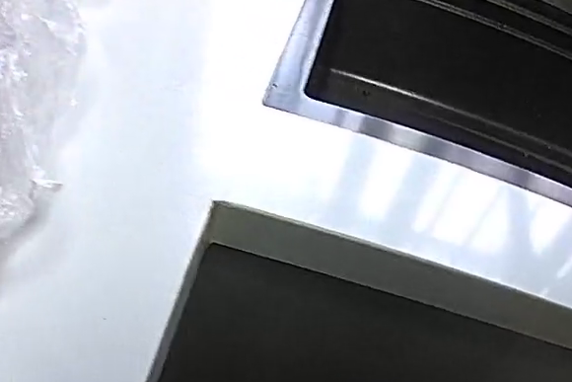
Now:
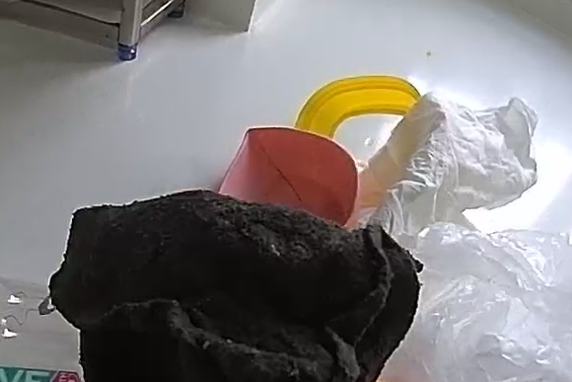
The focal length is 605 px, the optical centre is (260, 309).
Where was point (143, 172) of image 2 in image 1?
out of view
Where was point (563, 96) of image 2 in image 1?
out of view
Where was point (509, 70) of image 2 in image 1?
out of view
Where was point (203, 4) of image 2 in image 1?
out of view
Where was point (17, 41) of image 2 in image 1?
out of view
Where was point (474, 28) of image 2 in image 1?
out of view
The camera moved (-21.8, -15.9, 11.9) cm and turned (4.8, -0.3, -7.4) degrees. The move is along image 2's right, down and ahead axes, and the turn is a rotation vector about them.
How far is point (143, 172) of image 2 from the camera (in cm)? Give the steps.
Same point in image 1: out of view, so can't triangulate
Depth by eye ≈ 28.8 cm
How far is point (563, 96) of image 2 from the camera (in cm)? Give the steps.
Same point in image 1: out of view, so can't triangulate
Depth by eye ≈ 47.2 cm
